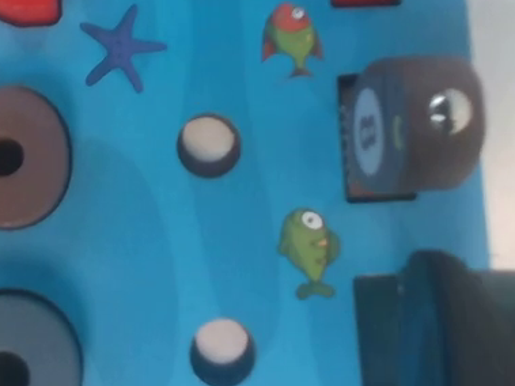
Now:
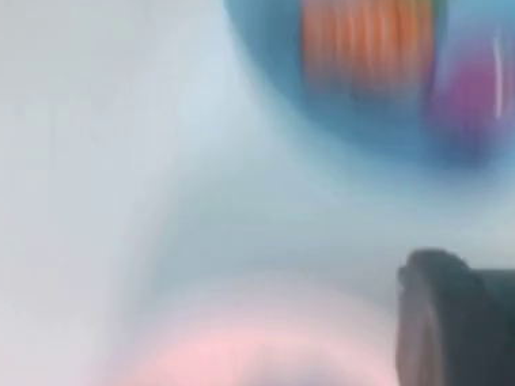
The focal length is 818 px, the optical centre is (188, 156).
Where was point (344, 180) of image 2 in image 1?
out of view
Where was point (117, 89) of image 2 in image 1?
out of view
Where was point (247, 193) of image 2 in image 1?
out of view
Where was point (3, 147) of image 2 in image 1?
out of view
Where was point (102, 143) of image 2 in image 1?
out of view
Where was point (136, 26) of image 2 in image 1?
out of view
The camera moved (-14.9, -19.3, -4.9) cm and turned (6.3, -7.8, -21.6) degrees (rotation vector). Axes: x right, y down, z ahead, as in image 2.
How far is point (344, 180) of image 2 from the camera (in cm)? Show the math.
Same point in image 1: out of view, so can't triangulate
Depth ~ 25.4 cm
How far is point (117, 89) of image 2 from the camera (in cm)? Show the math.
Same point in image 1: out of view, so can't triangulate
Depth ~ 26.0 cm
